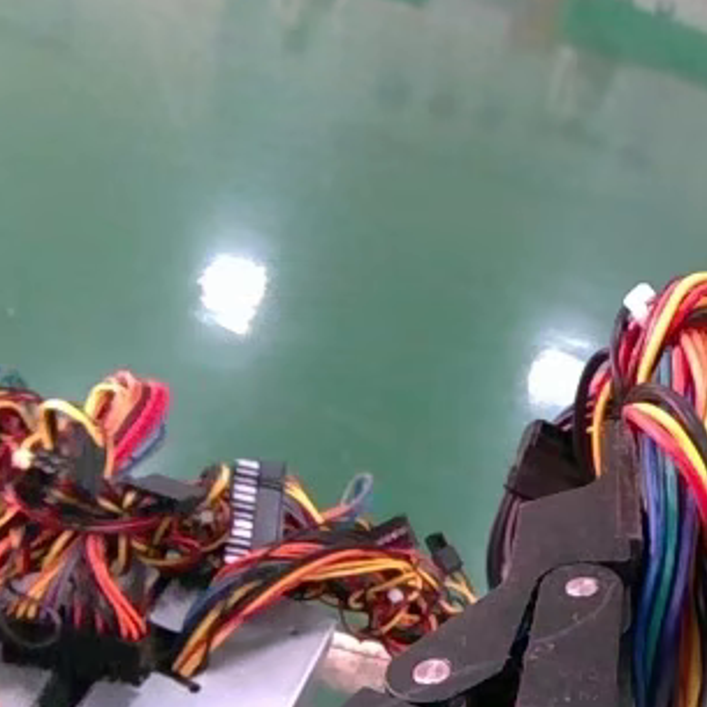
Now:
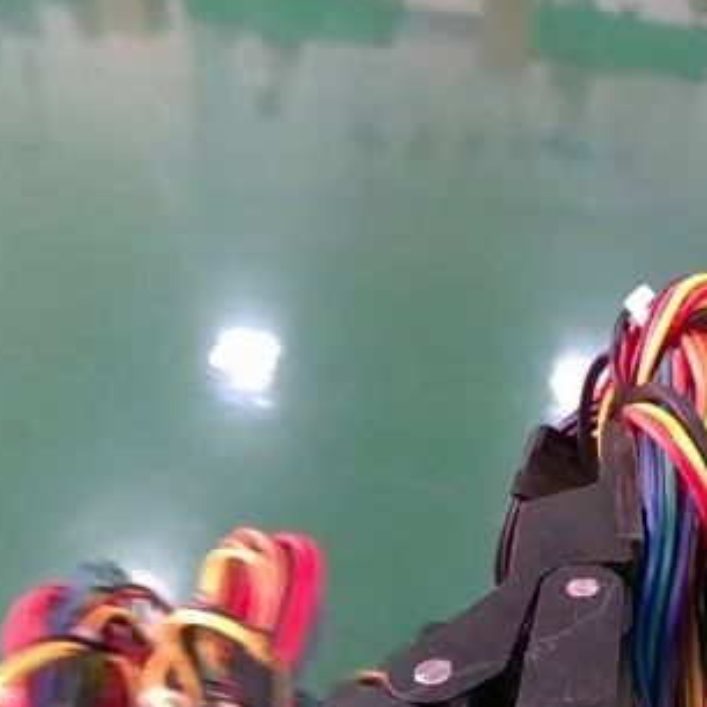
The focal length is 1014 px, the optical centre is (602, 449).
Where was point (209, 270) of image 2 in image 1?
[203, 190]
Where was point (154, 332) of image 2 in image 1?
[139, 240]
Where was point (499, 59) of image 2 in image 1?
[525, 35]
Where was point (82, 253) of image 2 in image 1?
[82, 153]
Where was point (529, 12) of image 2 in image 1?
out of view
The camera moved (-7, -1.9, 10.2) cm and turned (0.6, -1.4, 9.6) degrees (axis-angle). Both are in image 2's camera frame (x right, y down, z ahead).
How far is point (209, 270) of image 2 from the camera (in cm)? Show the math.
Match in image 1: (203, 190)
Lens distortion: small
Without the rotation = (203, 190) rotated by (-0.6, 1.4, -9.6) degrees = (196, 271)
Disparity in x = 196 − 209 = -13 px
Pixels from centre = 196 − 602 = -406 px
Depth = (focal length × move right − pixels from centre × move ahead) / disparity = (1014 × (-7) − (-406) × 10.2) / (-13) = (-7098 − (-4141.2)) / (-13) = -2956.8 / (-13) = 227.4 cm
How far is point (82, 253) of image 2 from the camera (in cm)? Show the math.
Match in image 1: (82, 153)
Lens distortion: small
Without the rotation = (82, 153) rotated by (-0.6, 1.4, -9.6) degrees = (74, 255)
Disparity in x = 74 − 82 = -8 px, too small to triangulate
Depth ≈ 227.8 cm
